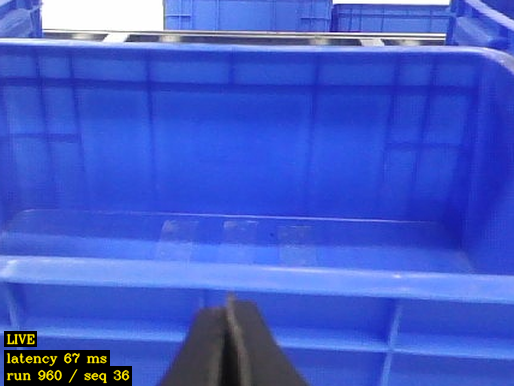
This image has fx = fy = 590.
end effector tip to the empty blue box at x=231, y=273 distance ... 3.8 inches
